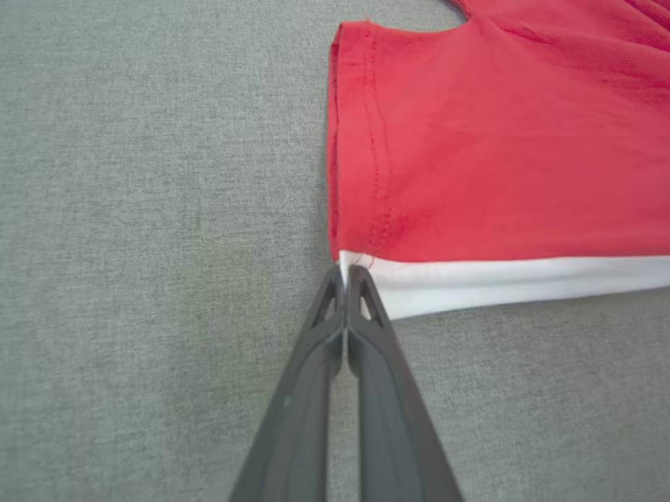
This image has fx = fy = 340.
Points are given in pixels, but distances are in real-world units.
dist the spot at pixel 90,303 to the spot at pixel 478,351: 5.3in
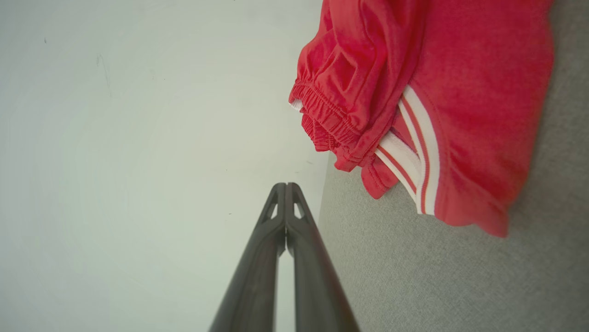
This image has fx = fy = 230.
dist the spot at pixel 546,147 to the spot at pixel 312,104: 5.3in
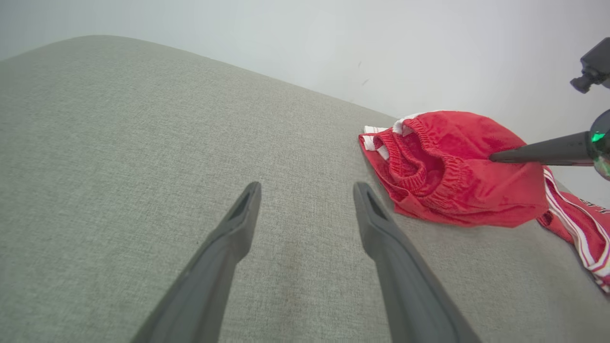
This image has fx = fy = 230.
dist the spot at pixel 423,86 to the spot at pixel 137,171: 24.9in
